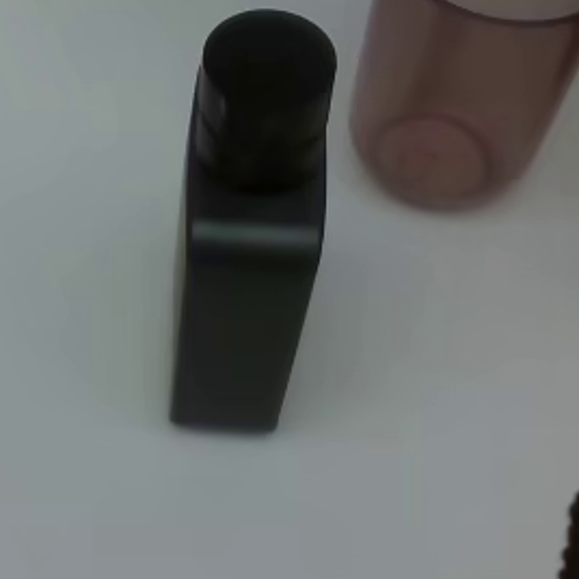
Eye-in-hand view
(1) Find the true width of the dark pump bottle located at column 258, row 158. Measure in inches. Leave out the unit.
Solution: 1.3
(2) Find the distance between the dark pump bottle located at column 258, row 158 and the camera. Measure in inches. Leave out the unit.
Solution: 12.1
